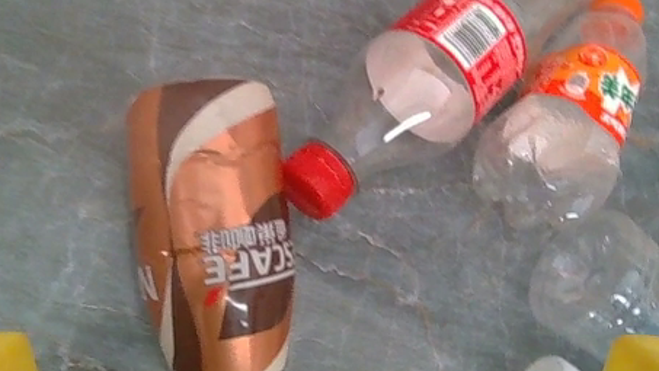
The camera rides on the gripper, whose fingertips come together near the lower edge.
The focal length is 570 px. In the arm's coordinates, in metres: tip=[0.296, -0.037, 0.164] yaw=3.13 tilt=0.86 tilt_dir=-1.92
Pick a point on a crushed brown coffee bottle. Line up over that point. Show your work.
Crushed brown coffee bottle: pixel (214, 265)
Going straight down, the gripper lands at: (204, 358)
Offset right in the picture ≈ 0.001 m
Offset up in the picture ≈ 0.030 m
Picture right, in the arm's axes = (cos(yaw), sin(yaw)) = (cos(3.13), sin(3.13)) = (-1.000, 0.012)
Picture up, in the arm's axes = (-sin(yaw), cos(yaw)) = (-0.012, -1.000)
Move = offset right × picture right + offset up × picture up = 0.001 × (-1.000, 0.012) + 0.030 × (-0.012, -1.000) = (-0.001, -0.030) m
Goal = tip + move = (0.296, -0.037) + (-0.001, -0.030) = (0.295, -0.067) m
Length of the move = √((-0.001)² + (-0.030)²) = 0.030 m
Already lined up (within 0.02 m)? 0.030 ≥ 0.02, so no
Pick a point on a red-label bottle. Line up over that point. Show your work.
Red-label bottle: pixel (464, 54)
Going straight down, the gripper lands at: (204, 358)
Offset right in the picture ≈ 0.102 m
Offset up in the picture ≈ 0.123 m
Picture right, in the arm's axes = (cos(yaw), sin(yaw)) = (cos(3.13), sin(3.13)) = (-1.000, 0.012)
Picture up, in the arm's axes = (-sin(yaw), cos(yaw)) = (-0.012, -1.000)
Move = offset right × picture right + offset up × picture up = 0.102 × (-1.000, 0.012) + 0.123 × (-0.012, -1.000) = (-0.103, -0.122) m
Goal = tip + move = (0.296, -0.037) + (-0.103, -0.122) = (0.193, -0.159) m
Length of the move = √((-0.103)² + (-0.122)²) = 0.160 m
Already lined up (within 0.02 m)? 0.160 ≥ 0.02, so no
